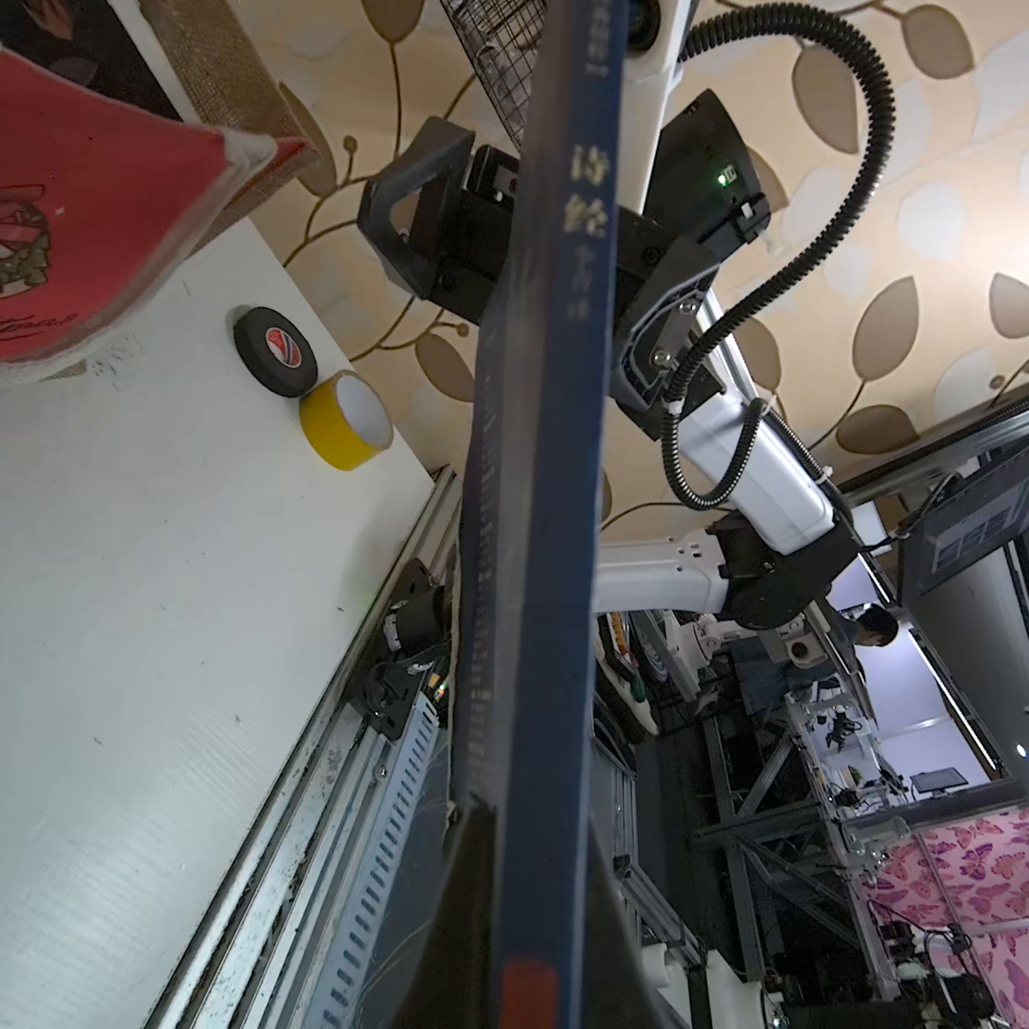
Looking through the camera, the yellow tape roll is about 58 centimeters away.
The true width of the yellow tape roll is 9 centimeters.
